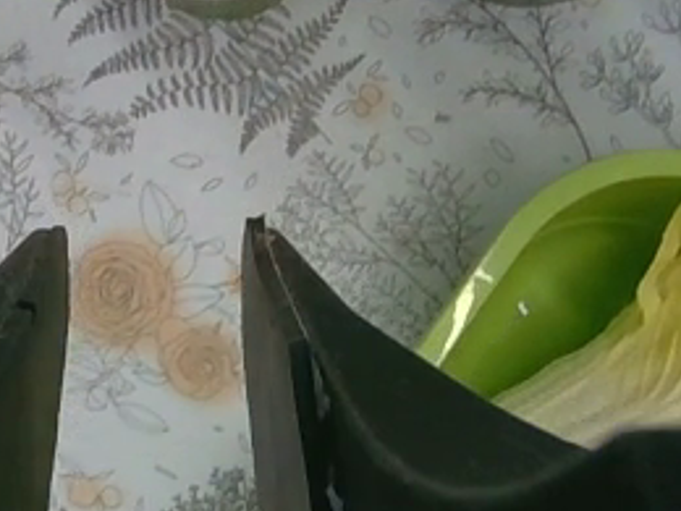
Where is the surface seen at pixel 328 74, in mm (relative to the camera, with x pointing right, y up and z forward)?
(-5, 71, 404)

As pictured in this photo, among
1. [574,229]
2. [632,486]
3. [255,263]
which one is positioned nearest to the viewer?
[632,486]

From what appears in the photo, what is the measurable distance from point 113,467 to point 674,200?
22.4 centimetres

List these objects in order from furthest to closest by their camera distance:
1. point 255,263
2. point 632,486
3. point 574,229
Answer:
point 574,229, point 255,263, point 632,486

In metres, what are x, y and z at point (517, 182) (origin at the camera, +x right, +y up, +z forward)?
(0.066, 0.029, 0.412)

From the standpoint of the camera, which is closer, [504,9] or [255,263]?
[255,263]

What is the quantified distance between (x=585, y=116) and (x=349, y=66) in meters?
0.092

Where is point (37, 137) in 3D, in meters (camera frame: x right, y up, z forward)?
(-0.119, 0.046, 0.395)

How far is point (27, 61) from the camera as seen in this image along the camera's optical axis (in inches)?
15.47

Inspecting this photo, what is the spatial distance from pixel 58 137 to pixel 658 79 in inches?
9.20

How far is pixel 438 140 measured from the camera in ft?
1.340

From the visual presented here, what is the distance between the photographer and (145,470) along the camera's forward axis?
1.320 feet

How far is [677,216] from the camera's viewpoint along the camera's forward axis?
347mm

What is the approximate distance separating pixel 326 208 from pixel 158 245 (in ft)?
0.219

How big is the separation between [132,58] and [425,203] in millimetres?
127

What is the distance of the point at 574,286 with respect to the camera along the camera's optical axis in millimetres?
413

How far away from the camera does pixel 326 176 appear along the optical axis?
1.329ft

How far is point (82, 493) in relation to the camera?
401mm

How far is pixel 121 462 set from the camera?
402 mm

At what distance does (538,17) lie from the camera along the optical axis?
41.0cm

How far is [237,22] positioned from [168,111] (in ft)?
0.146

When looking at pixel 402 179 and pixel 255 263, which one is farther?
pixel 402 179
